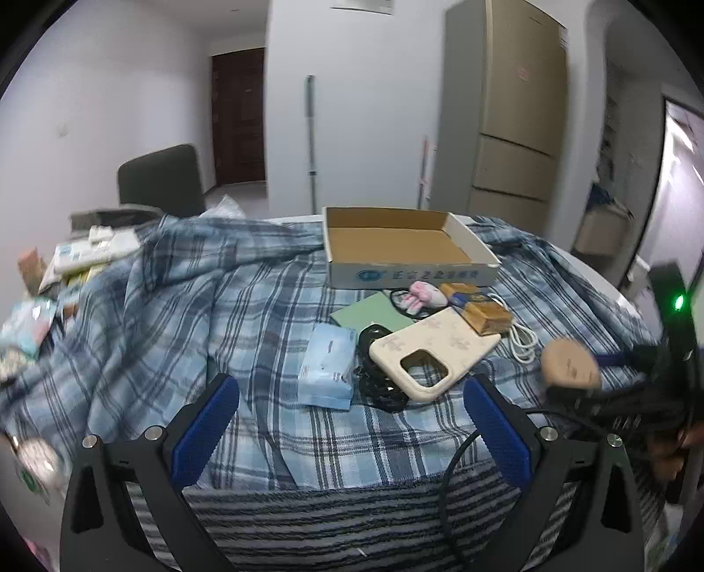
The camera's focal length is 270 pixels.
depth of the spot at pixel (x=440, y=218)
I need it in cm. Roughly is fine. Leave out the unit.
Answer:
48
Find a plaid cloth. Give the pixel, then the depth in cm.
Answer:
(x=198, y=317), 25cm
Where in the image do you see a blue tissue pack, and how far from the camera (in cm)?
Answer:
(x=327, y=368), 20cm
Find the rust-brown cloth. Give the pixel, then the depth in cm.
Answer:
rust-brown cloth not visible
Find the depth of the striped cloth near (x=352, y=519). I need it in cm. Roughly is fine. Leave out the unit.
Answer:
11
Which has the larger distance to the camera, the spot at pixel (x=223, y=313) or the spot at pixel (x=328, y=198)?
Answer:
spot at pixel (x=328, y=198)
